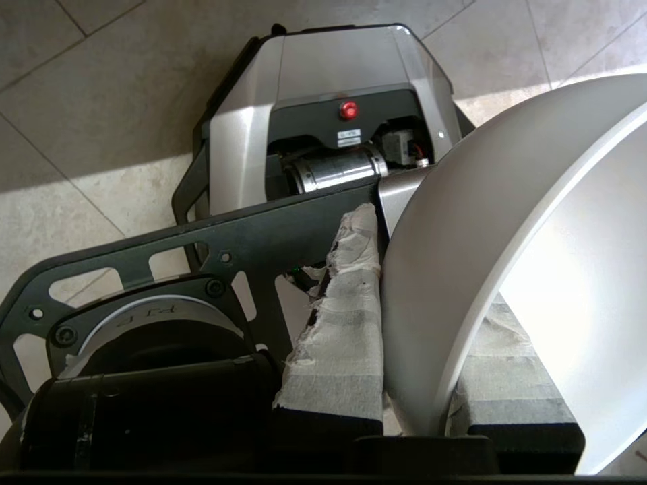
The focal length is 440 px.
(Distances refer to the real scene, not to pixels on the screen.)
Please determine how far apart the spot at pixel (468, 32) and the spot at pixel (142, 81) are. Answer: 72.6 centimetres.
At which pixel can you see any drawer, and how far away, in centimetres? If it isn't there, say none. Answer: none
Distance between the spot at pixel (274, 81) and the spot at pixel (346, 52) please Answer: 12.4 centimetres.
